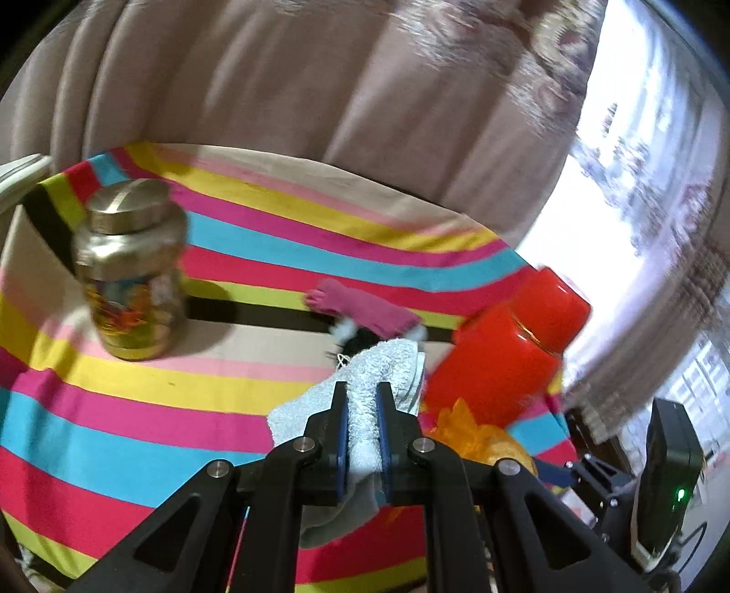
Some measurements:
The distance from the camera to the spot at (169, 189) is 20.9 centimeters.
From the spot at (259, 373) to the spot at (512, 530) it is 29.6 centimeters.
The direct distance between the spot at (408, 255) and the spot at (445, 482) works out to 59.5 centimeters.
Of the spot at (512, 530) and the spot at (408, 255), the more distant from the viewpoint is the spot at (408, 255).
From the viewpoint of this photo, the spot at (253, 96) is 34.7 centimeters away.
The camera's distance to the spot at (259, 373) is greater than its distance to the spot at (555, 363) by 6.2 centimeters.
